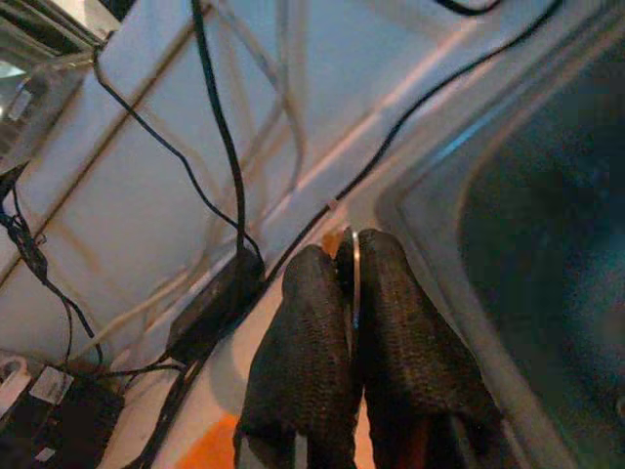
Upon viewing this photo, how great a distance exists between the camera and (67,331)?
48.1 centimetres

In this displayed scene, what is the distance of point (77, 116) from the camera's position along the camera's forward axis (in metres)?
0.323

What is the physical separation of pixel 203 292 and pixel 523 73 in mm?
367

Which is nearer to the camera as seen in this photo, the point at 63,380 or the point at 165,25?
the point at 165,25

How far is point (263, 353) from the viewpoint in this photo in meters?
0.069

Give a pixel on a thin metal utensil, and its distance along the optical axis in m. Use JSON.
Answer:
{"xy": [354, 278], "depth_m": 0.085}

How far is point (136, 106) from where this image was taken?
0.329m

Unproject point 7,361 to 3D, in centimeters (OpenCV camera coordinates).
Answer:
(-37.0, 14.5, 46.9)

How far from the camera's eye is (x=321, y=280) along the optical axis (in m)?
0.078

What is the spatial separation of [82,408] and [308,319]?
510 mm

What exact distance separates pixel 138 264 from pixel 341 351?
416mm

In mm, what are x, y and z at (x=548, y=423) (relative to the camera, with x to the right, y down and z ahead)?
(91, 72, 153)

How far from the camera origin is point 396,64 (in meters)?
0.338

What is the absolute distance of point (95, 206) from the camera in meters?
0.386

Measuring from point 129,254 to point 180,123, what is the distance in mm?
165

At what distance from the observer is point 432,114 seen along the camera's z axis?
1.153 feet

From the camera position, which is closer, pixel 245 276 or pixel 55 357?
pixel 245 276

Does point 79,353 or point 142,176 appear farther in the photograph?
point 79,353
